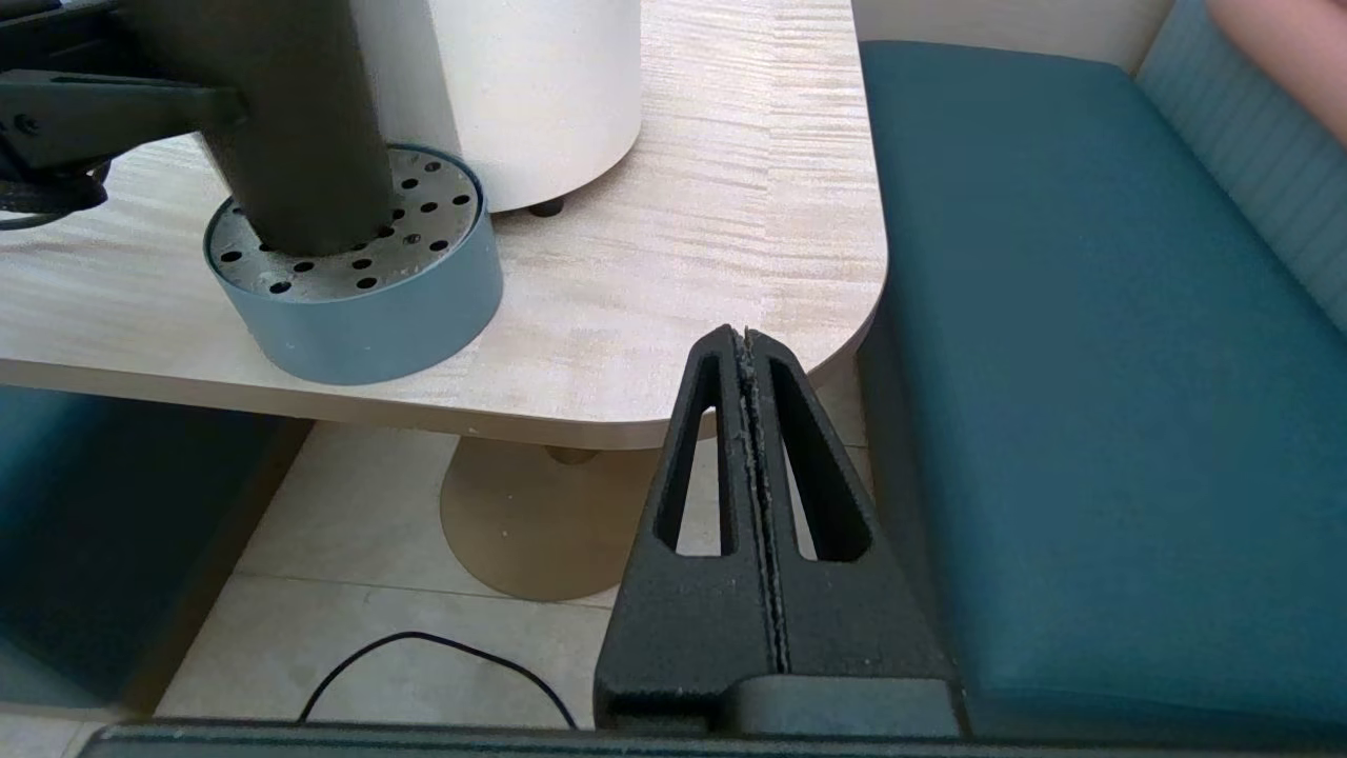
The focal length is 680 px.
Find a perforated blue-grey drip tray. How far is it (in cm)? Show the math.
Pixel: (362, 314)
Edge pixels: (239, 312), (492, 231)
Size in the image = √((492 − 239)² + (312 − 231)²) = 266 px
Actual size ≈ 10.9 cm
Depth = focal length × actual size / size in the image = 680 × 10.9 / 266 = 27.9 cm
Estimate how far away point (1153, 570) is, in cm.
59.1
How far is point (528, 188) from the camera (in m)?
0.361
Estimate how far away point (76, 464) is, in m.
0.682
